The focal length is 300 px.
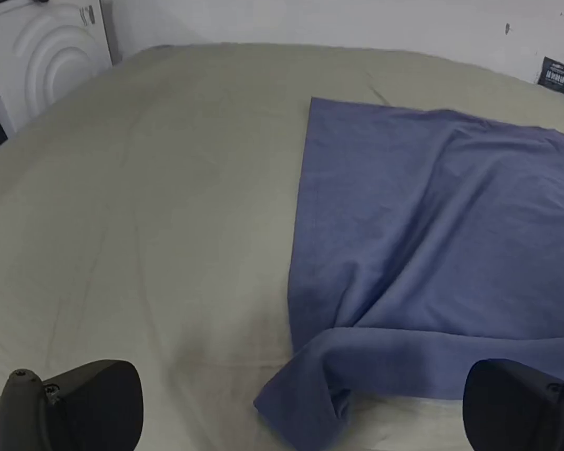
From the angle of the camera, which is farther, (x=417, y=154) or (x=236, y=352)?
(x=417, y=154)

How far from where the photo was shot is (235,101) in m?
0.48

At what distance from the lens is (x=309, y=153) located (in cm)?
35.5

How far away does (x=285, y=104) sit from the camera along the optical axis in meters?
0.47

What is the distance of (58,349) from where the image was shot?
188 millimetres

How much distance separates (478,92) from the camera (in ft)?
1.89

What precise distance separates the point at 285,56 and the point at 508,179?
651mm

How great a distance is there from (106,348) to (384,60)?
889 millimetres

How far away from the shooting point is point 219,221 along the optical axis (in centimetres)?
28.3

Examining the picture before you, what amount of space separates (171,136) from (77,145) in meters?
0.18

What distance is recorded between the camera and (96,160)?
1.235 feet

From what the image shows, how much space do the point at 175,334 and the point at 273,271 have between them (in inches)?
3.64

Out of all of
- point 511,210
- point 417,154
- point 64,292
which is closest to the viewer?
point 64,292

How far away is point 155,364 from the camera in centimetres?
18.7

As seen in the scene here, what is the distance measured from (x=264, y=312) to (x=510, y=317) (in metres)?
0.20

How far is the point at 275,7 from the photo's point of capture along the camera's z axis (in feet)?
2.93

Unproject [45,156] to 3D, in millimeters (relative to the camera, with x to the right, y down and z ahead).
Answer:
(-408, -115, 403)

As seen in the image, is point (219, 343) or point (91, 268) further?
point (91, 268)

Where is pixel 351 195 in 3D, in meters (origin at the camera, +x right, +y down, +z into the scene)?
(0.071, -0.031, 0.298)

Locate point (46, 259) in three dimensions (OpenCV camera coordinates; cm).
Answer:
(-24.8, 3.6, 25.1)

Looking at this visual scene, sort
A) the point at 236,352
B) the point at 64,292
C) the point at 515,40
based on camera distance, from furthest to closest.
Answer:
the point at 515,40
the point at 64,292
the point at 236,352

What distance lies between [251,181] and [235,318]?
0.530ft

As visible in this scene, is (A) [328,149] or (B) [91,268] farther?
(A) [328,149]
